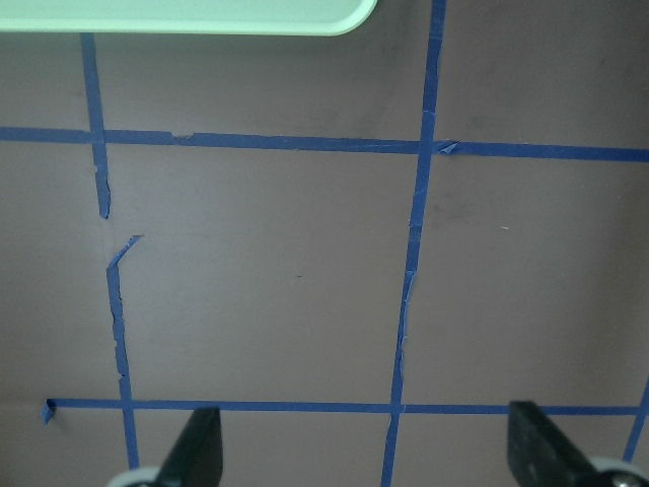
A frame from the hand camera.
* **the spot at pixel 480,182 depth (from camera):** 36.8 centimeters
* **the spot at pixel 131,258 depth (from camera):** 38.0 centimeters
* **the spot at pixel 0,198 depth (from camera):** 36.0 centimeters
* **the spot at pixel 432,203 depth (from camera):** 37.3 centimeters
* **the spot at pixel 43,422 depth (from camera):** 43.0 centimeters
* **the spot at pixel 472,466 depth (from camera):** 46.4 centimeters
